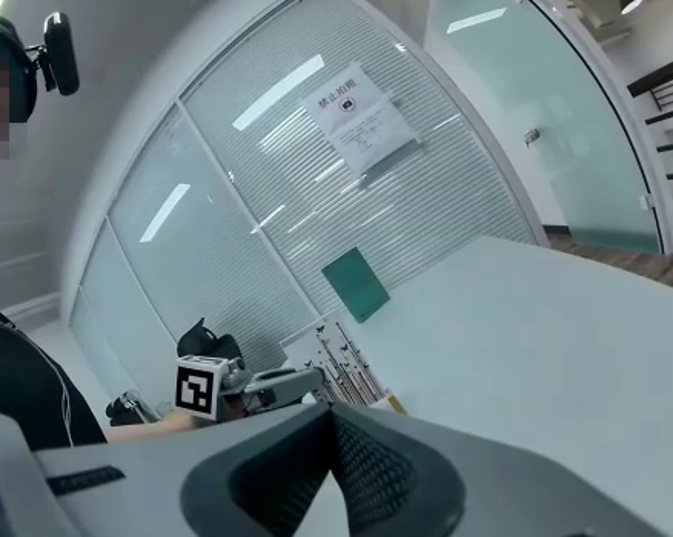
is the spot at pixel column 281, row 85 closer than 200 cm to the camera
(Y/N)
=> Y
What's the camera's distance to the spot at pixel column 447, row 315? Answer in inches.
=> It's about 20 in away.
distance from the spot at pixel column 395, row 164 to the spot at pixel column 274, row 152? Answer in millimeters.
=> Best guess: 583 mm.
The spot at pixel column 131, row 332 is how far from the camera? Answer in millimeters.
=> 1624 mm from the camera.
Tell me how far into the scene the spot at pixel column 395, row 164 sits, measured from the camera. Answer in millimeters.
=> The spot at pixel column 395, row 164 sits about 968 mm away.
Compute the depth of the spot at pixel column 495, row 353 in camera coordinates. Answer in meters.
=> Somewhere near 0.30 m.
